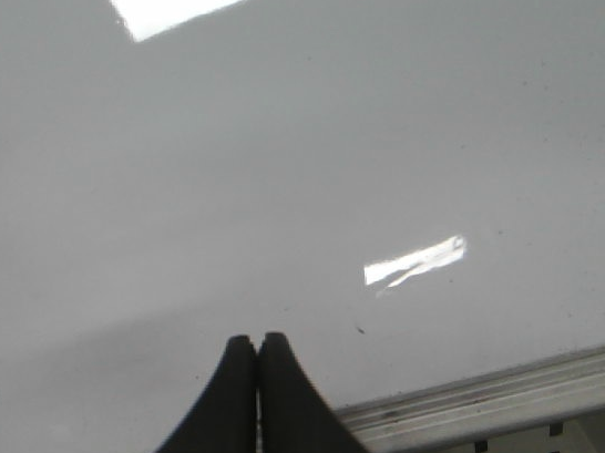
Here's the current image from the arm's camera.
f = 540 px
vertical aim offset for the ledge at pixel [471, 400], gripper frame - Down 5.1 cm.
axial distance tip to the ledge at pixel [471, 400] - 5.5 cm.
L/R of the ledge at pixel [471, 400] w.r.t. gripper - Right.
